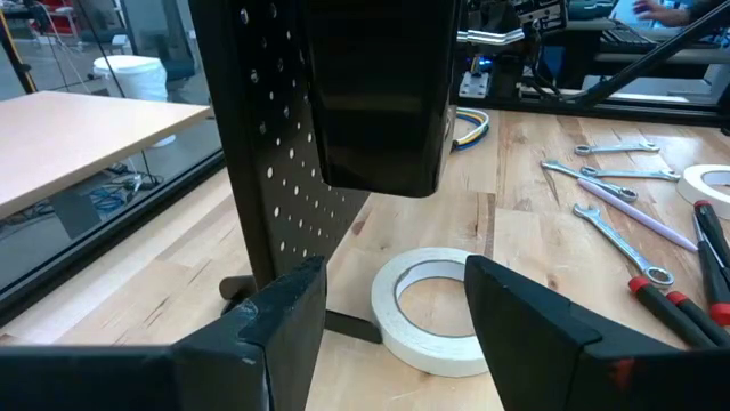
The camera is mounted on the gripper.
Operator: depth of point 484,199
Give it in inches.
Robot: 17.1 in.
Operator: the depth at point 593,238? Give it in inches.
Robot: 14.5 in.
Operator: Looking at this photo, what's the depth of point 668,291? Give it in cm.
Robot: 30.7 cm.
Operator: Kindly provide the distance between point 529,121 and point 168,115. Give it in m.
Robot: 1.026 m.
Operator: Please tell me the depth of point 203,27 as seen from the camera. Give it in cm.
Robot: 15.3 cm.
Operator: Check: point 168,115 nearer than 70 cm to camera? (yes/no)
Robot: No.
